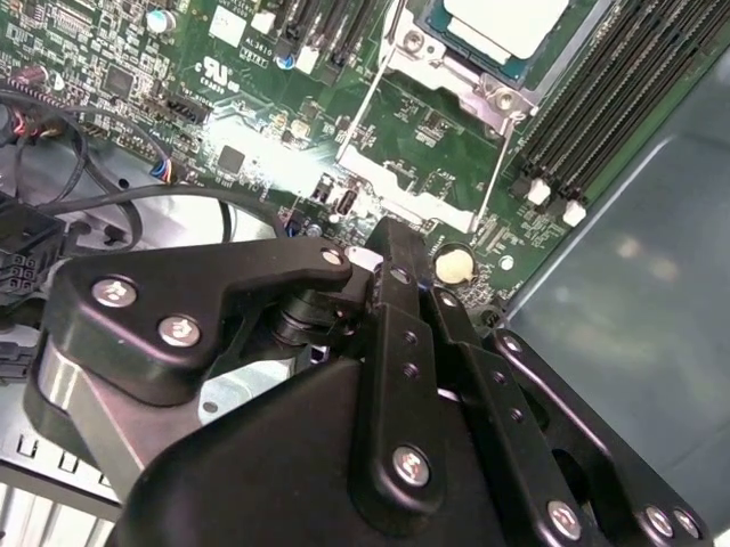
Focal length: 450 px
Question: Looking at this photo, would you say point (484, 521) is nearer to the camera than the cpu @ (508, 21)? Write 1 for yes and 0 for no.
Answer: 1

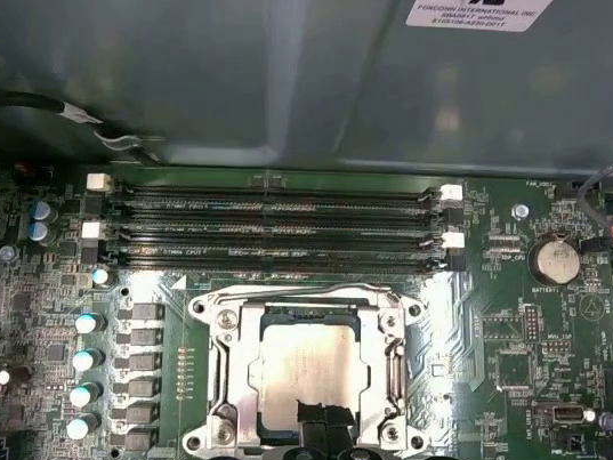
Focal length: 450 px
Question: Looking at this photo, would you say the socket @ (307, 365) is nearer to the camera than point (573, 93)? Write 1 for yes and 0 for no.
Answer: 0

